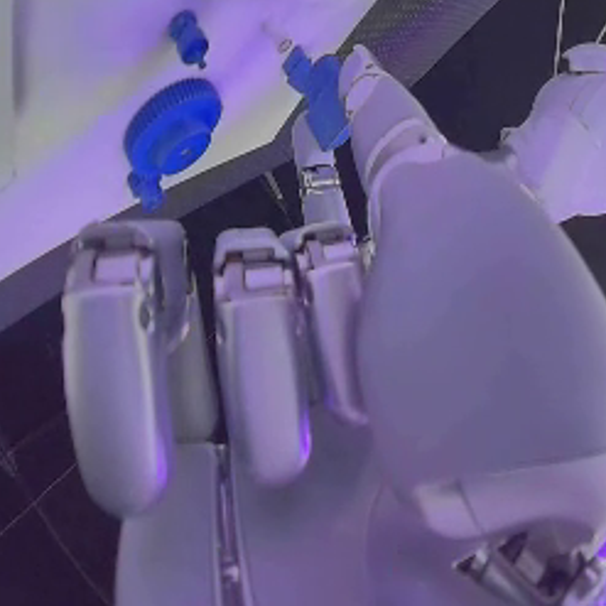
Query: the depth at the blue gear at (172, 126)? Reply in plain English.
Result: The depth is 6.7 inches.
Query: From this vantage point, how far off is point (116, 136)? Reply in plain English.
Result: Depth: 6.4 inches.
Query: Of point (293, 20) and point (413, 40), which is a longer way from the camera? Reply in plain English.
Result: point (413, 40)
Query: Distance from point (293, 20) to the blue gear at (172, 126)? Reply in plain English.
Result: I get 3.6 inches.
Query: Point (182, 160) and point (413, 40): distance? Reply in plain English.
Result: About 13.4 inches.
Query: quick check: point (182, 160) or point (136, 11) closer to cam? Reply in plain English.
Result: Point (136, 11).
Query: How far off is point (236, 214) from whoever took this picture? Reply in plain English.
Result: The depth is 35.5 inches.
Query: Find the distance between point (283, 204) and the camera. Reply in plain English.
Result: Roughly 40.2 inches from the viewpoint.
